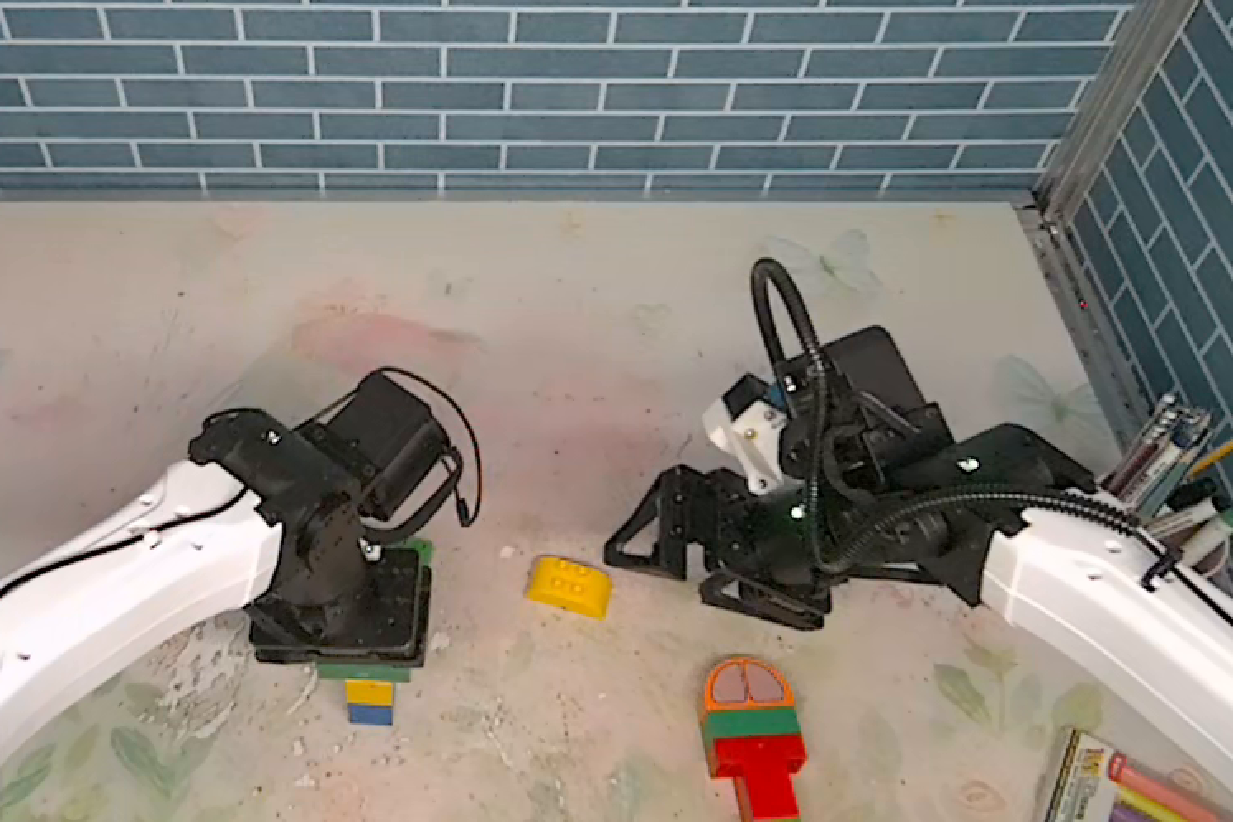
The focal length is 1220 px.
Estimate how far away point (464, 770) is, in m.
0.87
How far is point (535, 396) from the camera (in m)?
1.08
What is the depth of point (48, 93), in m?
1.18
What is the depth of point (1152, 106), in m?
1.14
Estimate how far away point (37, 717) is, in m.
0.49
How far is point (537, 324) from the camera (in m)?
1.14
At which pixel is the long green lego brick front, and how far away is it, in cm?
(738, 723), 87.7 cm
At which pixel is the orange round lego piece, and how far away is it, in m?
(735, 682), 0.883 m
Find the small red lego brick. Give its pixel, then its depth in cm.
(768, 783), 84.9 cm
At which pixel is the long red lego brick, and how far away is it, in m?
(736, 755), 0.868 m
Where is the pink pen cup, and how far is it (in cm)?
(1156, 449), 85.2 cm
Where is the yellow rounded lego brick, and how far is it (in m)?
(576, 588), 0.946 m
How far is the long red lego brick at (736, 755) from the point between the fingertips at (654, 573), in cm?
16.9
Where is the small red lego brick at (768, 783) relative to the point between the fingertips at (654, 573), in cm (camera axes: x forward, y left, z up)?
4.0, -8.7, -15.5
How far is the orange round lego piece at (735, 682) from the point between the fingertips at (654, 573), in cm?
14.1
